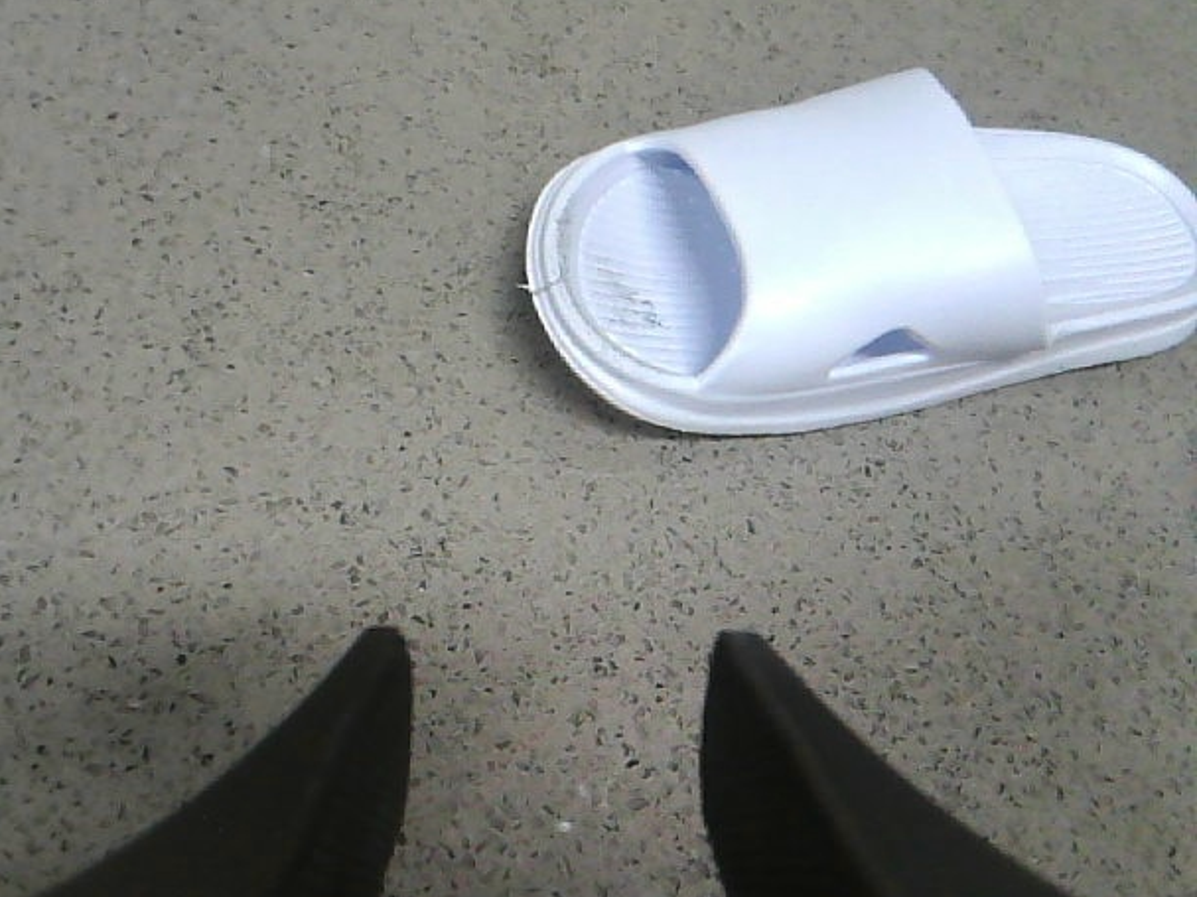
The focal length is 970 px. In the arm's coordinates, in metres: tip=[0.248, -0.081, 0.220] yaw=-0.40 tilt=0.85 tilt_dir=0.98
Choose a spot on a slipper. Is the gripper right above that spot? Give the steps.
Slipper: at (848, 255)
Where the gripper would land: (436, 793)
Gap right in the image ≈ 0.084 m
Gap up in the image ≈ 0.123 m
Image right, in the arm's axes = (cos(yaw), sin(yaw)) = (cos(-0.40), sin(-0.40)) = (0.921, -0.389)
Image up, in the arm's axes = (-sin(yaw), cos(yaw)) = (0.389, 0.921)
Move = gap right × image right + gap up × image up = 0.084 × (0.921, -0.389) + 0.123 × (0.389, 0.921) = (0.125, 0.081) m
New position = tip + move = (0.248, -0.081) + (0.125, 0.081) = (0.373, 0.000) m
Distance to move = √(0.125² + 0.081²) = 0.149 m
Lined up (within 0.02 m)? 0.149 ≥ 0.02, so no
